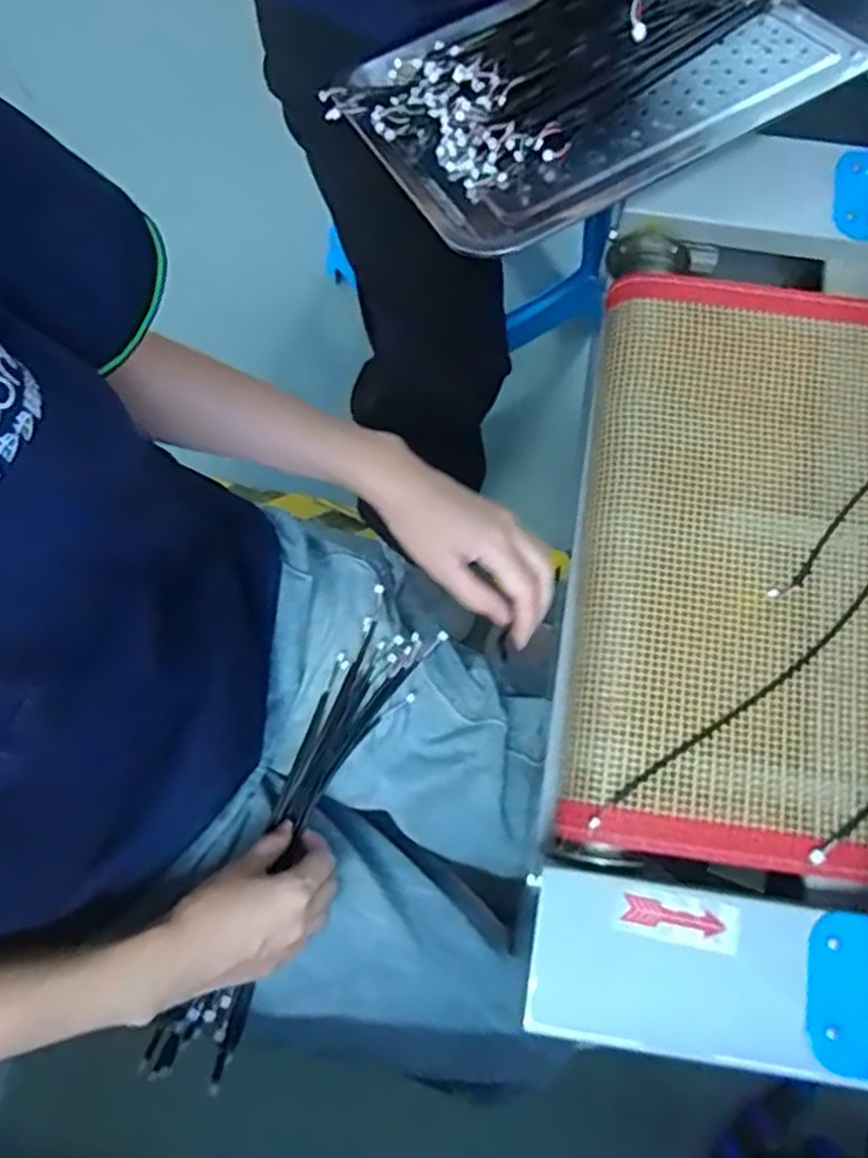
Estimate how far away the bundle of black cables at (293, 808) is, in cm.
52.2
